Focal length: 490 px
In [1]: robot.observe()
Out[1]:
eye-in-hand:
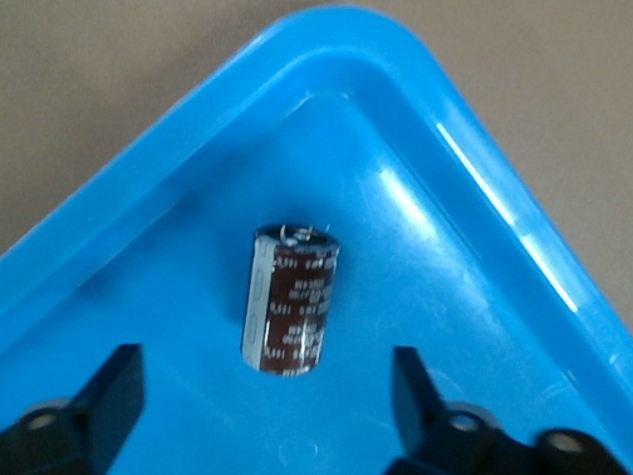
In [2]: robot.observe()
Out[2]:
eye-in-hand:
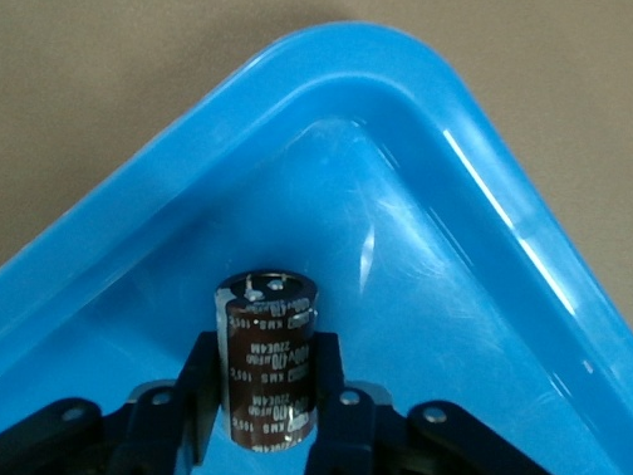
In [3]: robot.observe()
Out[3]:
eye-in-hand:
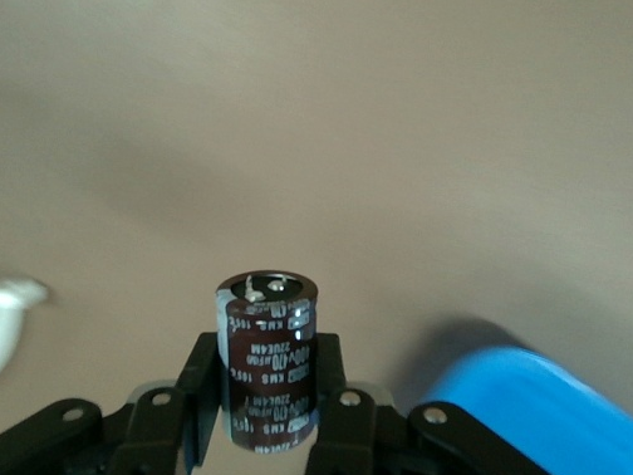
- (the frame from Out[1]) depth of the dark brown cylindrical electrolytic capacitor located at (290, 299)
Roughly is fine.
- ~16cm.
